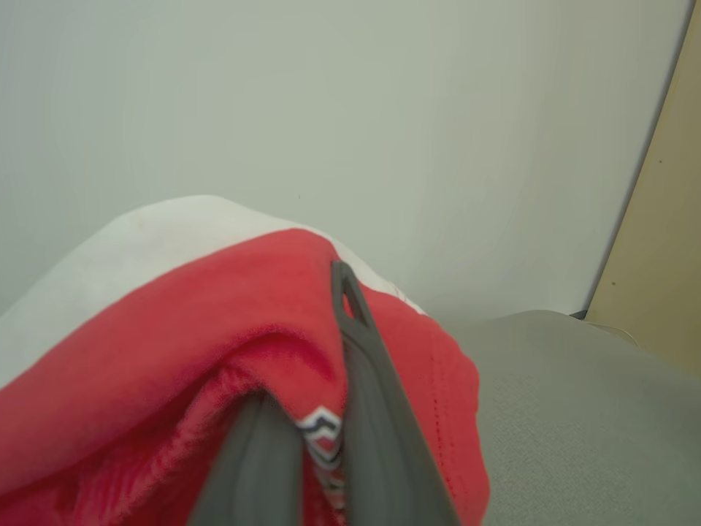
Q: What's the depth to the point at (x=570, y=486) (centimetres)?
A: Maybe 41.2 centimetres.
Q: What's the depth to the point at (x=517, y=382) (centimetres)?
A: Maybe 58.7 centimetres.
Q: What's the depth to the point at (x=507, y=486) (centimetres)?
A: Maybe 40.6 centimetres.
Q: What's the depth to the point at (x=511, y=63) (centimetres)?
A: Maybe 72.8 centimetres.
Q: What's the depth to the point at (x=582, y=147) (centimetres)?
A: Maybe 88.2 centimetres.
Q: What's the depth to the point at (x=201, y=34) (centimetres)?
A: Maybe 51.5 centimetres.
